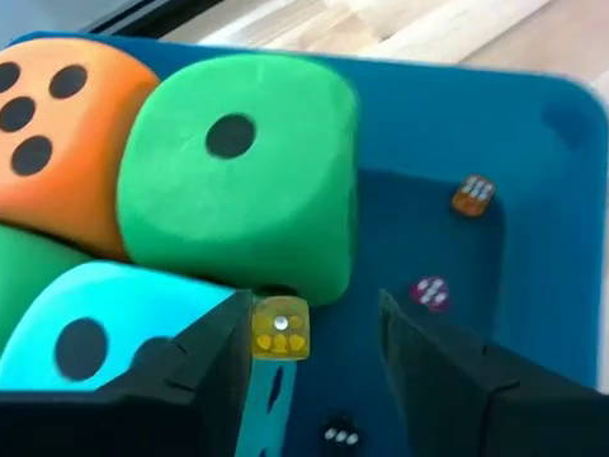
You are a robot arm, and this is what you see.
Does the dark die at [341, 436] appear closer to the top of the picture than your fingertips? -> no
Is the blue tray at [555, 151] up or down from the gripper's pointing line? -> up
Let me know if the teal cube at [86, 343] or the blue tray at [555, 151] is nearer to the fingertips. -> teal cube
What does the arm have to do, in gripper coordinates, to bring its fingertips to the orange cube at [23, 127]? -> 106 mm to the left, 40 mm up, 59 mm forward
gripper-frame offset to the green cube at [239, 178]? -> 23 mm to the left, 27 mm up, 31 mm forward
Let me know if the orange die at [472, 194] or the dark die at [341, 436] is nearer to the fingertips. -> dark die
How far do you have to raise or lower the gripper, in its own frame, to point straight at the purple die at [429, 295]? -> 29 mm down
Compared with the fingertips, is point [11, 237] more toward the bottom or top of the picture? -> top
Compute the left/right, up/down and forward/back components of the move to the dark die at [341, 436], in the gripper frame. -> 15 mm to the right, 82 mm down, 34 mm forward
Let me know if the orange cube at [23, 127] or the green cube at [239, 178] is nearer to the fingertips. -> green cube
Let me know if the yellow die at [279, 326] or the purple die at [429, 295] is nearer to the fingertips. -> yellow die
